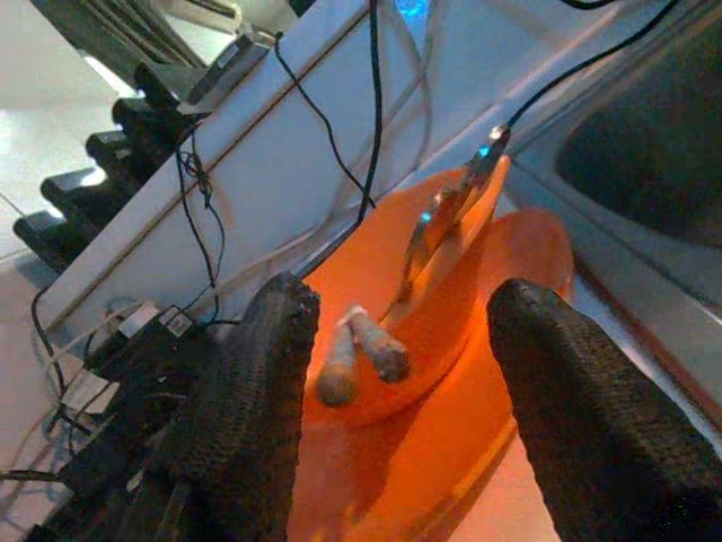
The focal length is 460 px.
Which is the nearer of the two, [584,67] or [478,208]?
[478,208]

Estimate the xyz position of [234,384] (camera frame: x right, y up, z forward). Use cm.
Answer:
(-1.9, -1.6, 6.7)

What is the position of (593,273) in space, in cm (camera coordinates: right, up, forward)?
(9.9, -0.1, 19.5)

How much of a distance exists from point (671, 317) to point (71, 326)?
74.4 centimetres

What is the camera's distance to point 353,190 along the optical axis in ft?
1.731

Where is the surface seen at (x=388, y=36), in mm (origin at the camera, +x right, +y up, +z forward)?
(25, 241, 465)

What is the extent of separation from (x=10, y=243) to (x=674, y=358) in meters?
0.858

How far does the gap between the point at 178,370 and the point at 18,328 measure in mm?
286

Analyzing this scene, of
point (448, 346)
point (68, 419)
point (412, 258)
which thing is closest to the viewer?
point (412, 258)

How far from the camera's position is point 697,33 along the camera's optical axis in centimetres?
37.3

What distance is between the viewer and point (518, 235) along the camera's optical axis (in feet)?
0.791

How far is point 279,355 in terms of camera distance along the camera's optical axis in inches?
2.97

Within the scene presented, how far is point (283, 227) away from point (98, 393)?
286mm

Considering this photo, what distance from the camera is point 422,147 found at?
513mm

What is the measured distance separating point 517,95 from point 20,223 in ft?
2.251

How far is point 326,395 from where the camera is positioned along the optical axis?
4.17 inches

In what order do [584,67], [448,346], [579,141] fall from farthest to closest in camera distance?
1. [584,67]
2. [579,141]
3. [448,346]

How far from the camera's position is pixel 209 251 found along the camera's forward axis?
58.9 cm

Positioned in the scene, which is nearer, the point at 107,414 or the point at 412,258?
the point at 412,258

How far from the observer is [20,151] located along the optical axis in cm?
82.8

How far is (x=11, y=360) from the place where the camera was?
606mm

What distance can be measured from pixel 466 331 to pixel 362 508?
87 mm
